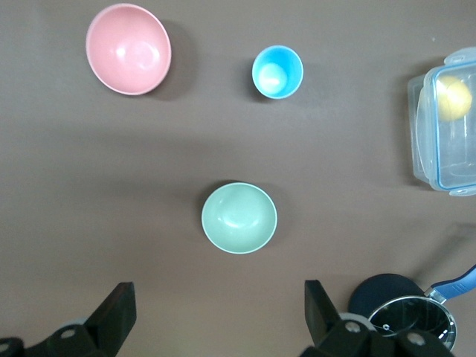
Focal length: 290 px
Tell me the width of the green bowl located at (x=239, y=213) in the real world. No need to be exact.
About 13 centimeters.
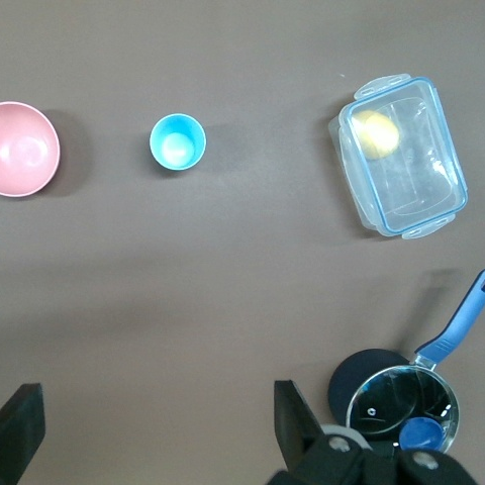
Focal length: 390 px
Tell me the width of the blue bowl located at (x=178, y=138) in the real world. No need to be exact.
About 8 centimeters.
